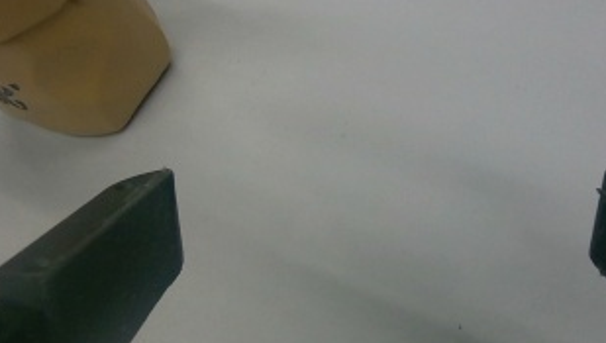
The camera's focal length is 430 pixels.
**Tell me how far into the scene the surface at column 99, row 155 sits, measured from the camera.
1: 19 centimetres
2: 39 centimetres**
1

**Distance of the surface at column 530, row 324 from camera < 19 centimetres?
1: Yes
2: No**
1

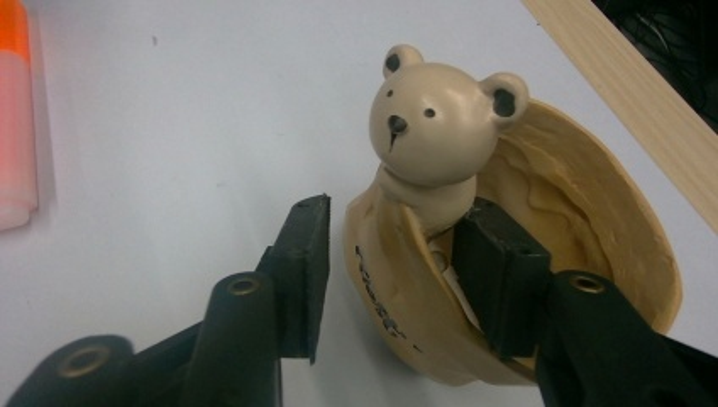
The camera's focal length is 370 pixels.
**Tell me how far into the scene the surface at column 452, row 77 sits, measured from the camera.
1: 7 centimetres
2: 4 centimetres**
1

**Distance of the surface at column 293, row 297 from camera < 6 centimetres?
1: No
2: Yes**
1

